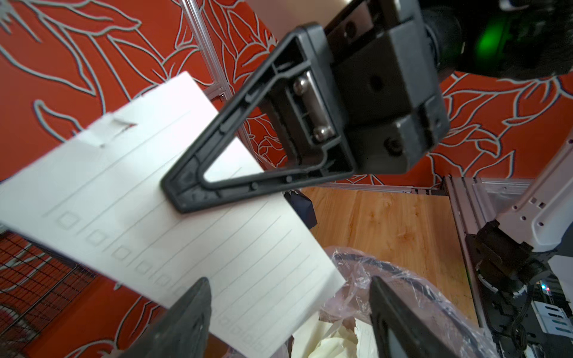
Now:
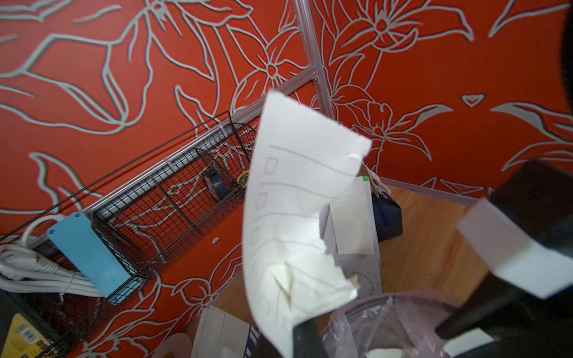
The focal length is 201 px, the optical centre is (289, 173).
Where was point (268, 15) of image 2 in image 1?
[161, 31]
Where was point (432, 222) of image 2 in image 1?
[337, 208]
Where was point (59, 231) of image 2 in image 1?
out of view
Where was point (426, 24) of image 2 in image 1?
hidden
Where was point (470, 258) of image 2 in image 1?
[365, 228]
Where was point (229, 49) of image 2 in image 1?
[115, 62]
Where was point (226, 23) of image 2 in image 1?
[108, 34]
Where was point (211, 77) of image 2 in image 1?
[92, 91]
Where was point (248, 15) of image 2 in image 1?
[136, 28]
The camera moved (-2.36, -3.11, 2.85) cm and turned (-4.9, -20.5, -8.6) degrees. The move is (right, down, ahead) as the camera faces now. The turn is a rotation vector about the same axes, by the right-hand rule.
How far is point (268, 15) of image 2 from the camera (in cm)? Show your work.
Same point in image 1: (161, 31)
Lens distortion: small, but non-square pixels can throw off triangulation
Estimated depth ≈ 57.5 cm
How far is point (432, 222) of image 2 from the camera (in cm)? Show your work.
Same point in image 1: (337, 208)
Lens distortion: small
With the camera's turn undone = (337, 208) rotated by (4.9, 20.5, 8.6) degrees = (417, 208)
Shift in x = 417 − 432 = -15 px
Pixels from centre = 417 − 289 = 128 px
Depth = (focal length × move right − pixels from centre × move ahead) / shift = (201 × (-2.36) − 128 × 2.85) / (-15) = (-474.36 − 364.8) / (-15) = -839.16 / (-15) = 55.9 cm
